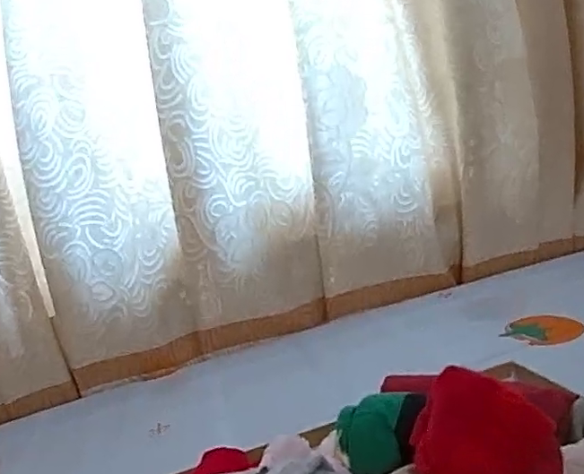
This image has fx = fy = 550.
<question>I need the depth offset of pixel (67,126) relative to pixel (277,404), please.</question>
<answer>~2.9 inches</answer>
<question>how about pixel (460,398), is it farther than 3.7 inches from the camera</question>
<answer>Yes</answer>
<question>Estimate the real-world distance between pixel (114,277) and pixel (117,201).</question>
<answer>~3.4 inches</answer>
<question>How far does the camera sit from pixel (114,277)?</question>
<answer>~24.0 inches</answer>
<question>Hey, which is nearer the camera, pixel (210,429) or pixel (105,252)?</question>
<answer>Pixel (210,429)</answer>
